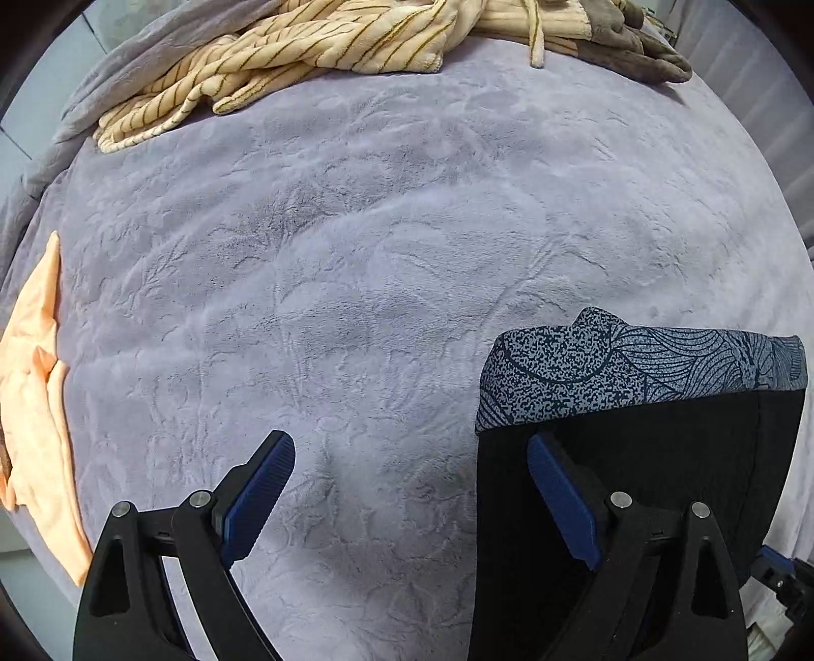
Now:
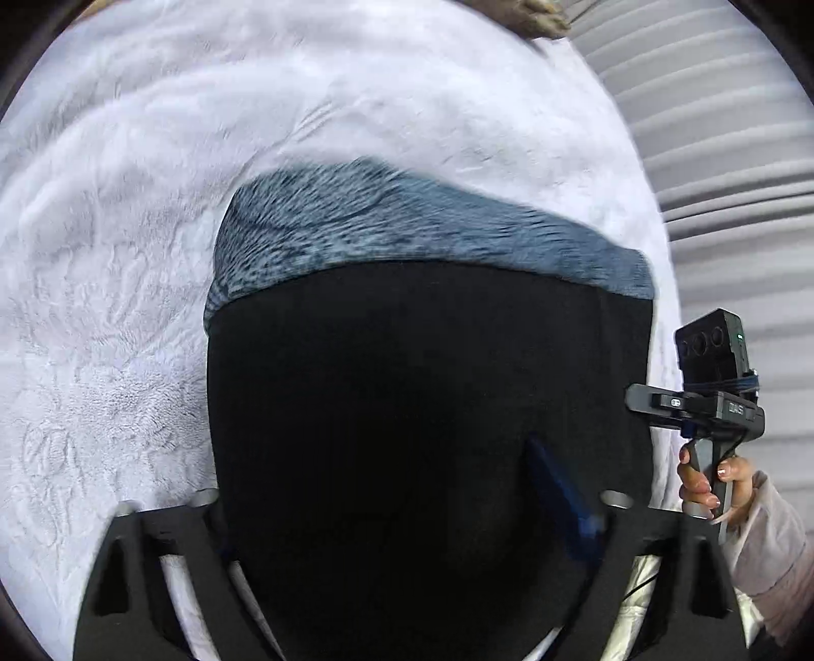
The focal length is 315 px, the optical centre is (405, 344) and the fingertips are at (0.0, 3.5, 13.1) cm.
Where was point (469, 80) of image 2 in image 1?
[641, 181]
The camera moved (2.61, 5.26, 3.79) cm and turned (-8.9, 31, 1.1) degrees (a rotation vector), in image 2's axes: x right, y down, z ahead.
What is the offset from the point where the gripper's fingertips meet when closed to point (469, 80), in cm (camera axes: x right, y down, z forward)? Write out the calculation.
Same point in image 1: (641, 181)
Lens distortion: too large to triangulate
Depth ≈ 18.8 cm
Right of the camera ≈ 5.3 cm
Down from the camera ≈ -22.0 cm
Offset = (right, down, depth) - fingertips = (5.3, -22.0, 18.8) - (0.0, 3.5, 13.1) = (5.3, -25.5, 5.7) cm
Would closing now pinch that exact spot? no
